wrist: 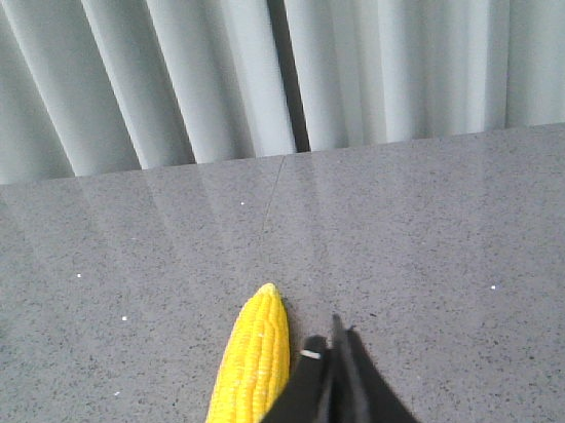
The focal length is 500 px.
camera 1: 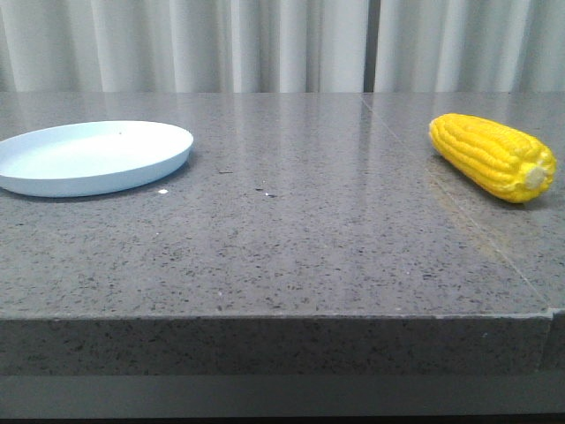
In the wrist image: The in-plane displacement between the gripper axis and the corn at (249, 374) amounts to 5 cm to the left and 13 cm down.
